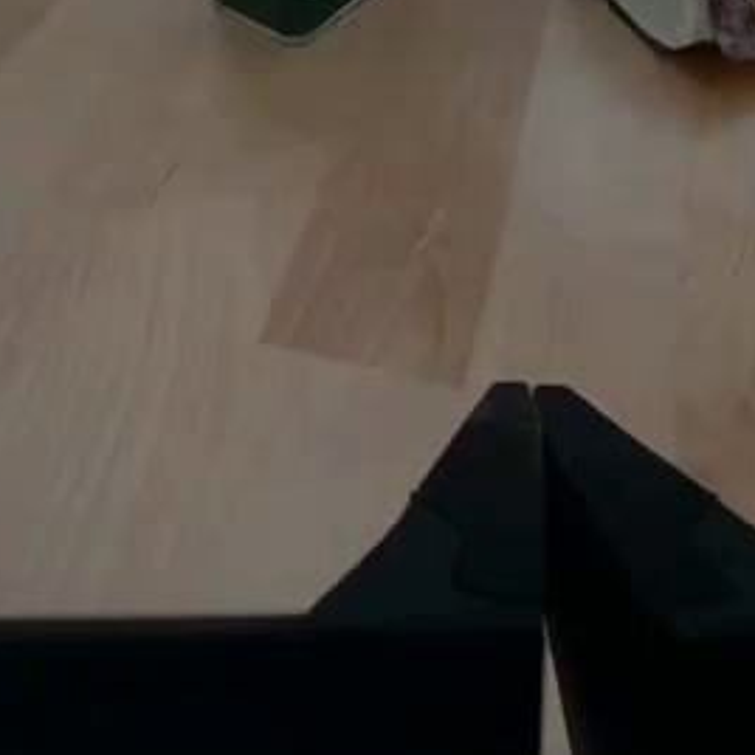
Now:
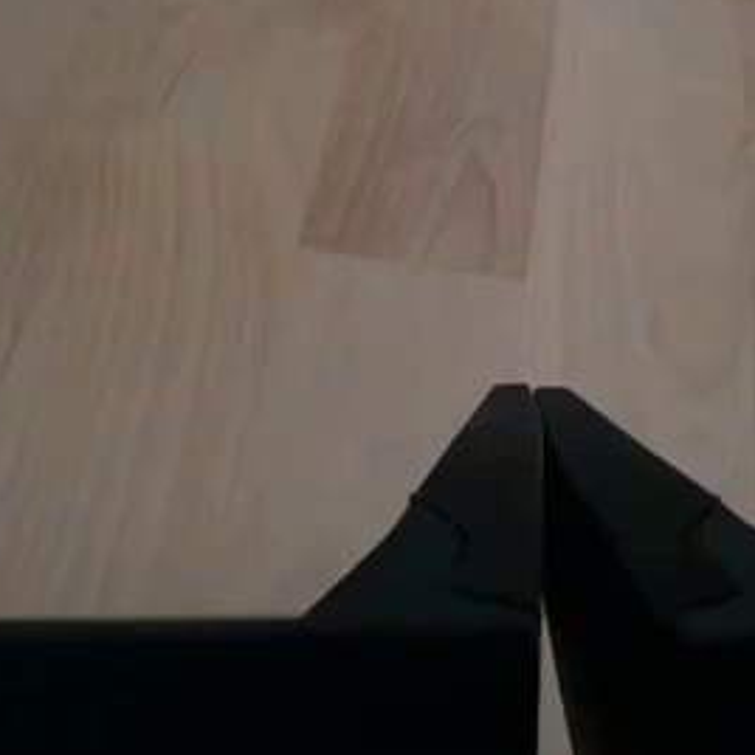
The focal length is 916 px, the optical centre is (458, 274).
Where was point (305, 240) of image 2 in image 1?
[266, 338]
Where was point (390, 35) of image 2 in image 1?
[366, 154]
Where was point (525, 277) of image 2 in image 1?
[465, 385]
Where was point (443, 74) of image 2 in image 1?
[411, 193]
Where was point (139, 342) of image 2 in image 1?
[102, 418]
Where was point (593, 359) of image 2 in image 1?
hidden
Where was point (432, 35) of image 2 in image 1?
[404, 157]
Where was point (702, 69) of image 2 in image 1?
[649, 205]
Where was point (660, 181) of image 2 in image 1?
[600, 305]
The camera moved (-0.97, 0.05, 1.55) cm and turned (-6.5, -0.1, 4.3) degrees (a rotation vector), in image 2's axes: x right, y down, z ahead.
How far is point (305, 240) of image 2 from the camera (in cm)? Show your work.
In image 1: (266, 338)
Lens distortion: small
Without the rotation = (266, 338) rotated by (6.5, 0.1, -4.3) degrees = (270, 248)
Shift in x = 270 - 305 = -35 px
Pixels from centre = 270 - 458 = -188 px
Depth = (focal length · move right - pixels from centre · move ahead) / shift = (916 · (-0.97) - (-188) · 1.55) / (-35) = (-888.52 - (-291.4)) / (-35) = -597.12 / (-35) = 17.1 cm
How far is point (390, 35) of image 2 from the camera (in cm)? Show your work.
In image 1: (366, 154)
Lens distortion: small
Without the rotation = (366, 154) rotated by (6.5, 0.1, -4.3) degrees = (353, 54)
Shift in x = 353 - 390 = -37 px
Pixels from centre = 353 - 458 = -105 px
Depth = (focal length · move right - pixels from centre · move ahead) / shift = (916 · (-0.97) - (-105) · 1.55) / (-37) = (-888.52 - (-162.75)) / (-37) = -725.77 / (-37) = 19.6 cm
